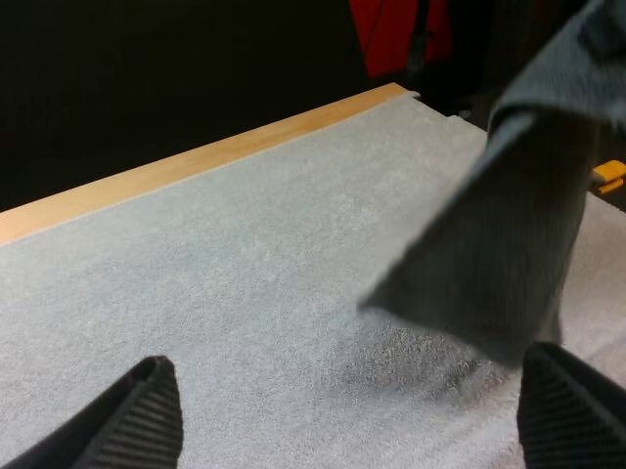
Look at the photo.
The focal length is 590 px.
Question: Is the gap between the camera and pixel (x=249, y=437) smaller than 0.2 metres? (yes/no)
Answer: No

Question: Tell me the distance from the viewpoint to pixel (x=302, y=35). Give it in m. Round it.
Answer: Approx. 1.08 metres

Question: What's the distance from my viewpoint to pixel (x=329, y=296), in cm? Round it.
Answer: Approx. 59 centimetres

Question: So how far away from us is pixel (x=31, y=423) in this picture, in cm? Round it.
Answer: Approx. 48 centimetres

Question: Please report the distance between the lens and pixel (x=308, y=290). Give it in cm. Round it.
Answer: Approx. 60 centimetres

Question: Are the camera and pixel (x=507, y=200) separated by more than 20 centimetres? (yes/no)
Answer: Yes

